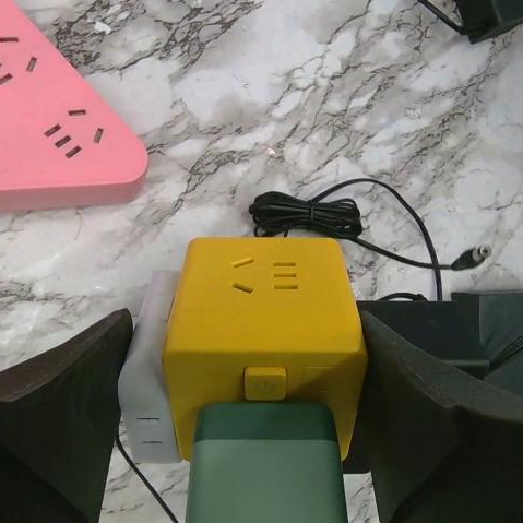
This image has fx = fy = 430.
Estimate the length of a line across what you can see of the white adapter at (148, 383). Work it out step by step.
Real span: about 6.2 cm
Endpoints: (148, 285), (149, 462)
Apparent span = sqrt((149 - 148)^2 + (462 - 285)^2) = 177 px
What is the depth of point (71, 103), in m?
0.195
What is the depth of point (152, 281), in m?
0.165
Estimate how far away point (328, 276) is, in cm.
14.3
